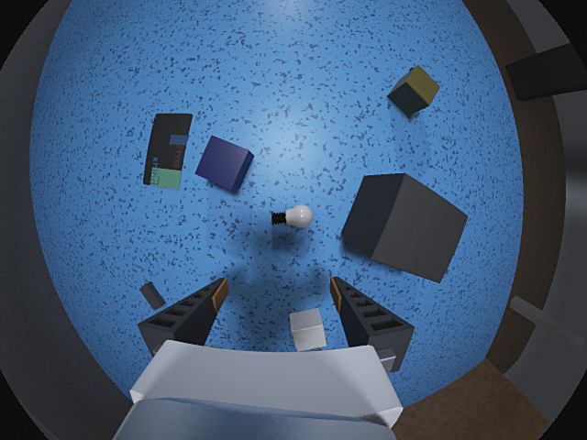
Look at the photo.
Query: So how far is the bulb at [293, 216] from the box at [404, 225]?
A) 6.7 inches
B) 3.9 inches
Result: B
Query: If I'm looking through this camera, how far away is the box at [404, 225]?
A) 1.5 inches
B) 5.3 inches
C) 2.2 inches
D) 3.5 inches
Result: B
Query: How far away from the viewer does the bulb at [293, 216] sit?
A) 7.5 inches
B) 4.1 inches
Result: A
